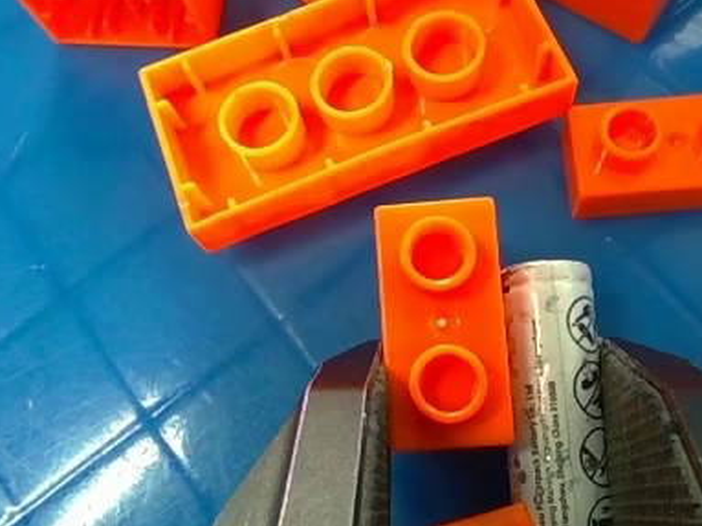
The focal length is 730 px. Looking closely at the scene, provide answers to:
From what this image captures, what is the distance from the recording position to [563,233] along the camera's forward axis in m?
0.12

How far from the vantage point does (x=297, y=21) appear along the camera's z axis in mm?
121

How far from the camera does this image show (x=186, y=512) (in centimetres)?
11.4

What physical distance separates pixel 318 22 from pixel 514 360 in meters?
0.06

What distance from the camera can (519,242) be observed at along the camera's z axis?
11.8cm

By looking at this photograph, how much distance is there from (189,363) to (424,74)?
0.06 meters

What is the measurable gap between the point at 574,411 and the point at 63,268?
0.297ft

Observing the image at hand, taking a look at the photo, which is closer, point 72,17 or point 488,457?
point 488,457

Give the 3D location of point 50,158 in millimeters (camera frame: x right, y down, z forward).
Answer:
(-56, -19, 138)

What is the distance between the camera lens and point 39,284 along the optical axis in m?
0.13

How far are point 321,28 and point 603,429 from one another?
78 mm

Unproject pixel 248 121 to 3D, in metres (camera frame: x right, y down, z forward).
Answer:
(-0.017, -0.023, 0.121)

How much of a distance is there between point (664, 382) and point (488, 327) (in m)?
0.03

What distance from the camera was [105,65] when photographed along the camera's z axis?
14.2cm

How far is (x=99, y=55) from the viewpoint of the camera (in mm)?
143

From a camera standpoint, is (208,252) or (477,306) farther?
(208,252)

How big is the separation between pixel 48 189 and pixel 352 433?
9.0cm

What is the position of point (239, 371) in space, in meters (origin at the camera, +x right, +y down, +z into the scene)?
(-0.018, 0.018, 0.120)

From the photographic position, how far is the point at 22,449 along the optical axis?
121 mm

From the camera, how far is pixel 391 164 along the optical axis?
0.381ft
